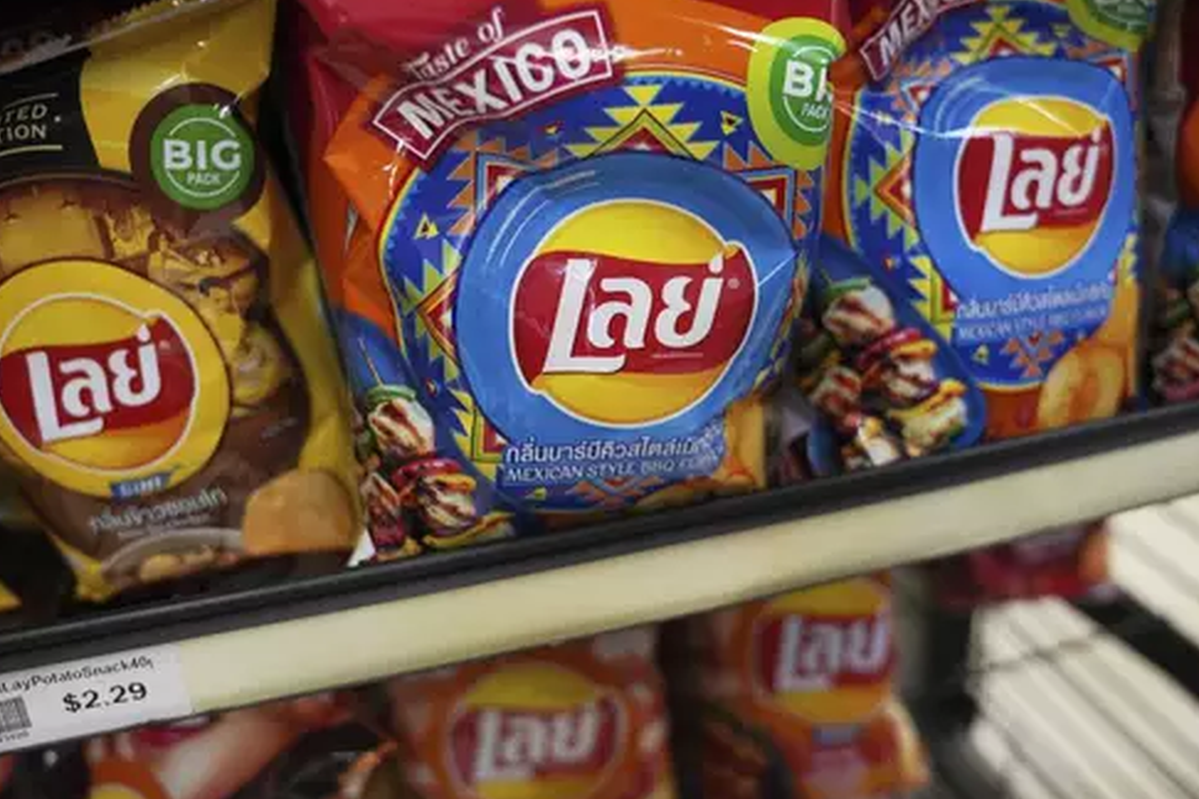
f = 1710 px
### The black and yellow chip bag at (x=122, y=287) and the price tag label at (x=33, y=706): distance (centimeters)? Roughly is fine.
13 centimetres

